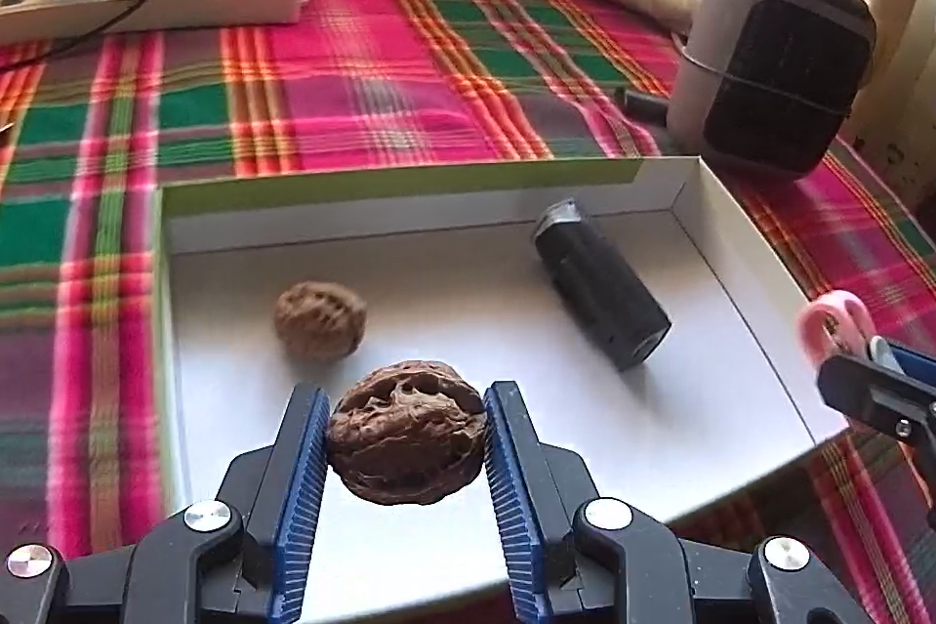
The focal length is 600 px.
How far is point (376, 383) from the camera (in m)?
0.112
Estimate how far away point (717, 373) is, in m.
0.221
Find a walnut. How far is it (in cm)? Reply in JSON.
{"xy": [405, 436], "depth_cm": 10.3}
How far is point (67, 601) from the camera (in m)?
0.061
